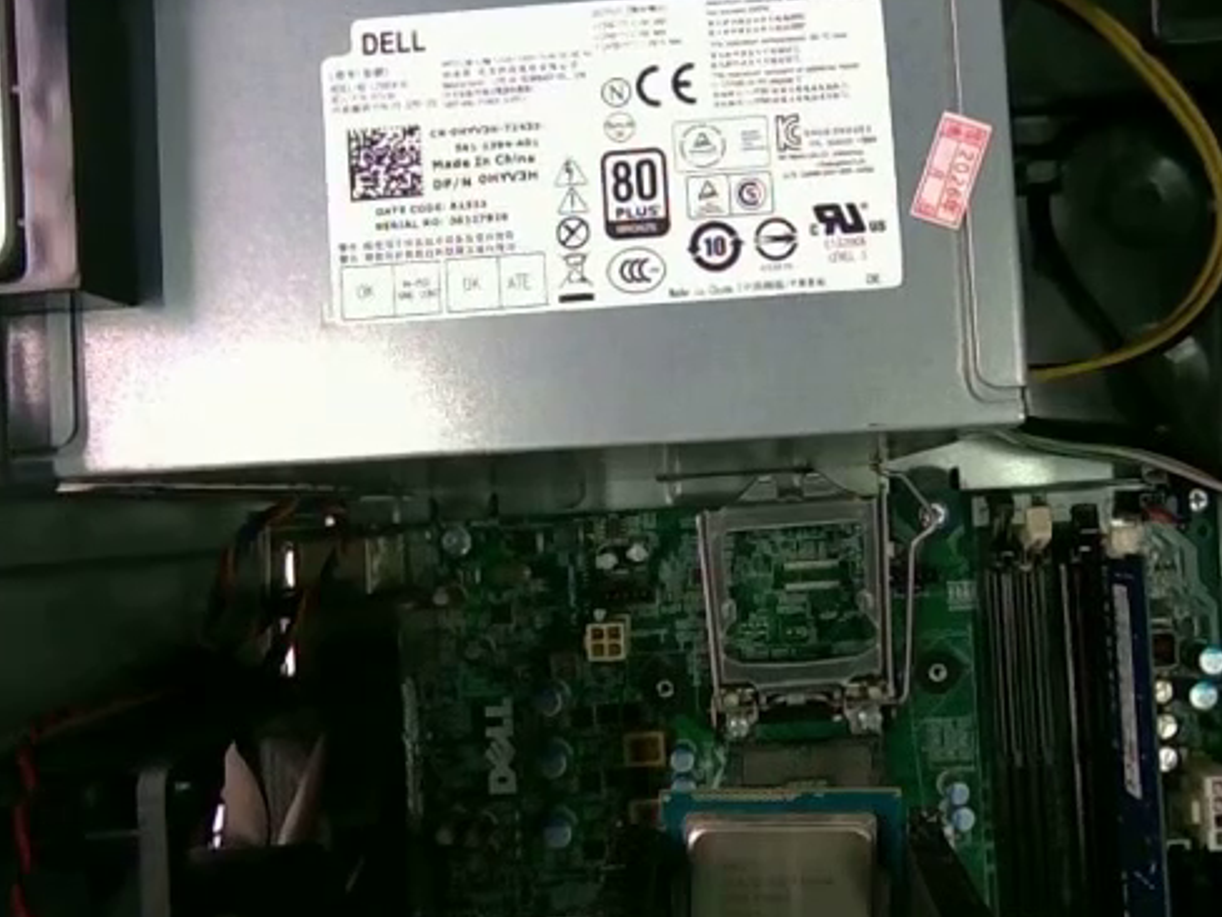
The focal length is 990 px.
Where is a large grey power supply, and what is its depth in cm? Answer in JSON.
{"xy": [544, 161], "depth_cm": 13.5}
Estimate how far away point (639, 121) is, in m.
0.135
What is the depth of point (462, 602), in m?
0.275
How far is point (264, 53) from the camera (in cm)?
13.5
